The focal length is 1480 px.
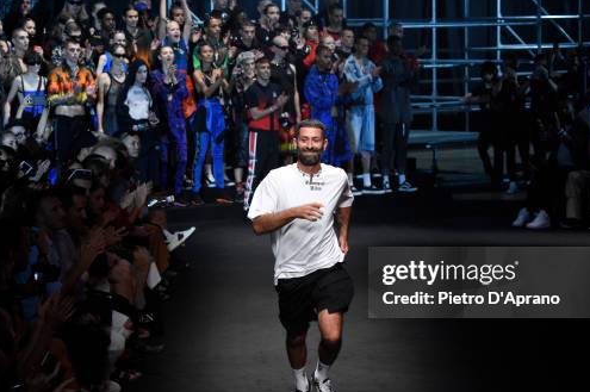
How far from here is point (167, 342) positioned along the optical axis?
1056 centimetres

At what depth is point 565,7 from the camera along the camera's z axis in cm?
2494

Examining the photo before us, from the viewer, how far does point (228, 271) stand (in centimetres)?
1391

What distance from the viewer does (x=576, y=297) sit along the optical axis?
1236 cm

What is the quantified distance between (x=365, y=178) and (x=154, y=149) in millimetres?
3091

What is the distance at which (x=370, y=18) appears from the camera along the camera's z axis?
2365 centimetres

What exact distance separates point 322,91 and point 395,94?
1297 mm

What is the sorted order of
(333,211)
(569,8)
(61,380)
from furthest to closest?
(569,8), (333,211), (61,380)

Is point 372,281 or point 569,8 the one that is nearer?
point 372,281

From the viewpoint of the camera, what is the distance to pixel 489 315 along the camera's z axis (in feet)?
38.4

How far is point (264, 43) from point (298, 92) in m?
0.75

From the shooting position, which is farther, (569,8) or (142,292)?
(569,8)

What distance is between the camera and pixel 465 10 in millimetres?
22233

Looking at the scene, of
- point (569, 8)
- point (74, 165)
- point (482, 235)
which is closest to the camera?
point (74, 165)

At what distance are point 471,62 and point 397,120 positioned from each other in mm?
2799

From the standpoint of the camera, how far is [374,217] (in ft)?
58.8

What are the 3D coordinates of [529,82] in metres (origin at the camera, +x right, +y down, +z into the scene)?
(3.23, -1.56, 20.38)

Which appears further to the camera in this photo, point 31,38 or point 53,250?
point 31,38

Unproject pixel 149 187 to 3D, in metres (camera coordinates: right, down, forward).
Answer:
(-1.06, -0.06, 10.80)

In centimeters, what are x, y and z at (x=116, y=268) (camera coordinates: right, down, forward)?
(-109, 44, 902)

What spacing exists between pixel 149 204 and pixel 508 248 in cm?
391

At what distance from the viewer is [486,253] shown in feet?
49.4

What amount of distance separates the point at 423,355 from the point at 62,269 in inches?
113
